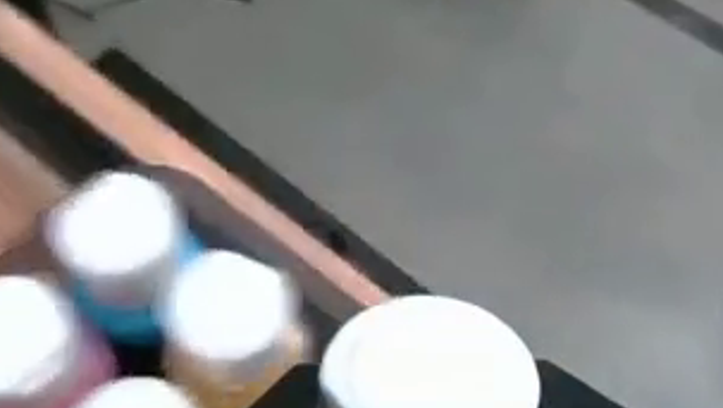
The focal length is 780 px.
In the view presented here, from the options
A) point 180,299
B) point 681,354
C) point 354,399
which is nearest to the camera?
point 354,399

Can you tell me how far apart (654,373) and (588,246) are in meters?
0.239

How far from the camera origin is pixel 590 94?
150.9cm

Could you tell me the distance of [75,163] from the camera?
0.292 m

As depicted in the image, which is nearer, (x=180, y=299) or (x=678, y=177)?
(x=180, y=299)

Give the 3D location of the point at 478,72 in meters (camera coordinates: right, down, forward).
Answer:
(0.226, -0.251, 1.521)

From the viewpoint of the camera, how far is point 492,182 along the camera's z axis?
1381 millimetres

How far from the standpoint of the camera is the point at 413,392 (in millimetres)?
92

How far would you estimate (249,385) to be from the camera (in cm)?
17.1

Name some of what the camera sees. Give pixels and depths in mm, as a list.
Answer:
- white cap [430, 397]: 92 mm

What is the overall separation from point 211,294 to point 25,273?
6.1 centimetres

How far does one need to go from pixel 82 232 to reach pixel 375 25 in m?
1.443

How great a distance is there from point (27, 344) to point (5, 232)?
14.4cm

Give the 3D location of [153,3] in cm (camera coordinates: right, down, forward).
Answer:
(-41.1, -39.5, 156.2)

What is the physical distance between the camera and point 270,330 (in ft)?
0.540

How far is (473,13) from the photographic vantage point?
1.609 metres

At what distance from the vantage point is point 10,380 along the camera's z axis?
15.7 cm

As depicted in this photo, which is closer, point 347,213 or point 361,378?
point 361,378
